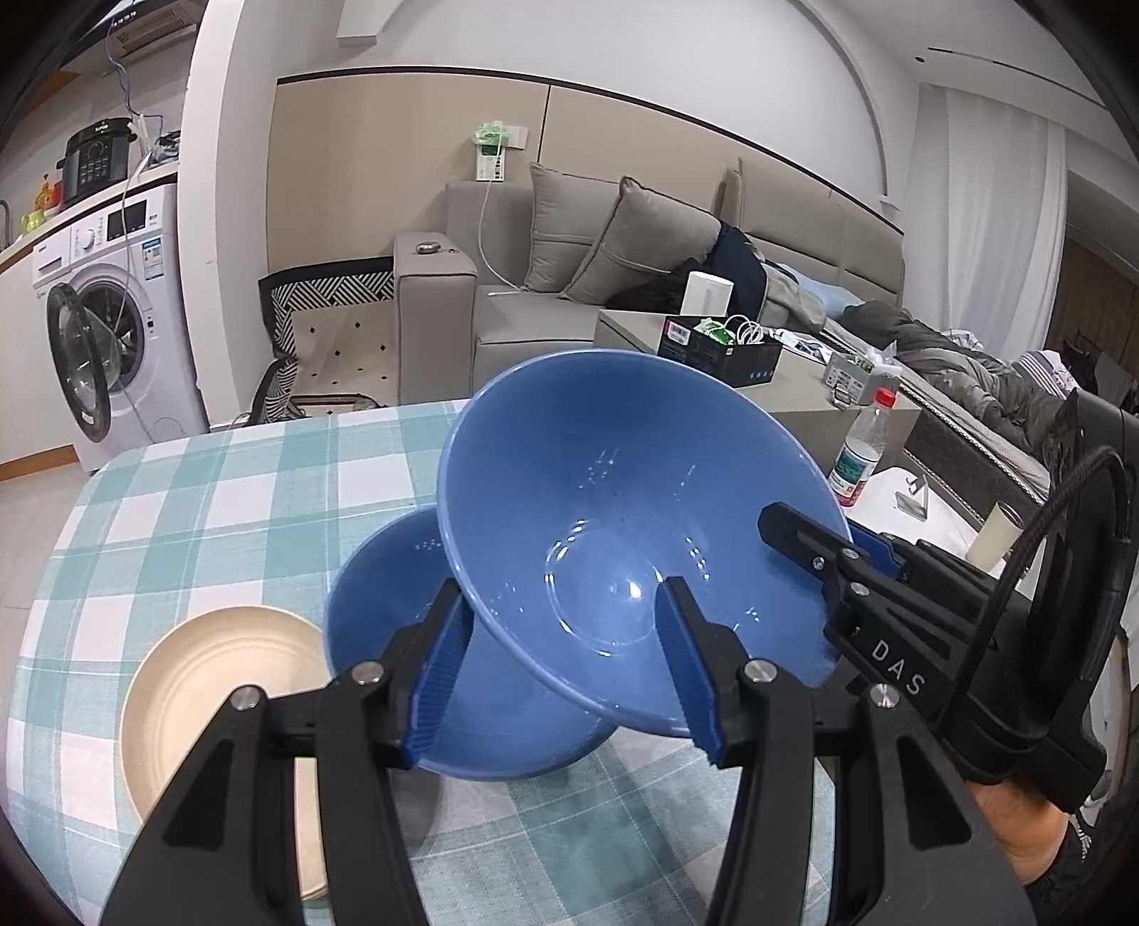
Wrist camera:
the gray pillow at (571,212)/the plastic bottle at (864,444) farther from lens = the gray pillow
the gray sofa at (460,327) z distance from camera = 959 millimetres
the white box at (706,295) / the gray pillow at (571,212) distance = 781 millimetres
